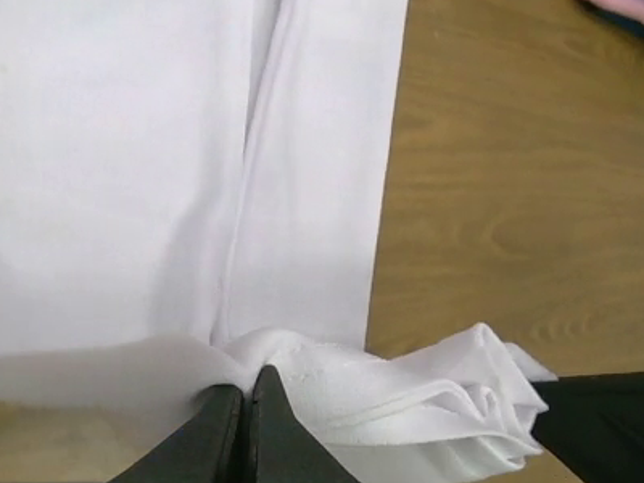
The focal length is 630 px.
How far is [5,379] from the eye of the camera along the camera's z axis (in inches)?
8.73

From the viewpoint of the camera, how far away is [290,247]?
312mm

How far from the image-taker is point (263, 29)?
308 millimetres

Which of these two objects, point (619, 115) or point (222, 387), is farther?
point (619, 115)

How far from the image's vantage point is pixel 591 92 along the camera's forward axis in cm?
50.5

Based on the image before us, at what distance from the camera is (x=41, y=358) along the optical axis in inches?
8.97

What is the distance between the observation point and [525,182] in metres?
0.45

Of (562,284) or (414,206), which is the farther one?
(562,284)

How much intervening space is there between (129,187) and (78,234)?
0.03 meters

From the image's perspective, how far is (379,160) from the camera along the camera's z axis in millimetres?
356

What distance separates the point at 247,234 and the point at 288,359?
14.8 cm

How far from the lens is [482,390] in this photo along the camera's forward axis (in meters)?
0.18

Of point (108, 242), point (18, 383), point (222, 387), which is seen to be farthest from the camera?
point (108, 242)

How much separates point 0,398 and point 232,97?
0.517 ft

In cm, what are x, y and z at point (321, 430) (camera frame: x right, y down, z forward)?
(0.0, 4.8, 15.8)

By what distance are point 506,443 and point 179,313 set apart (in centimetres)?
14.5

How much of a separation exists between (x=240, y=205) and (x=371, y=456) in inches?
5.85

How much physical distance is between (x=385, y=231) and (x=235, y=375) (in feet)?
0.76

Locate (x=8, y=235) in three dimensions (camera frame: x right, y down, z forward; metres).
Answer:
(-0.116, -0.002, 0.226)

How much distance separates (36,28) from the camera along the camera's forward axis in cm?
23.5

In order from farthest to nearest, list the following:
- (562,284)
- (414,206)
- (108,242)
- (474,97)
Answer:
(562,284), (474,97), (414,206), (108,242)

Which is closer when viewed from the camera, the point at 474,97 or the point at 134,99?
the point at 134,99

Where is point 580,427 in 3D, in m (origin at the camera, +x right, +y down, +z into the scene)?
(0.095, 0.069, 0.232)
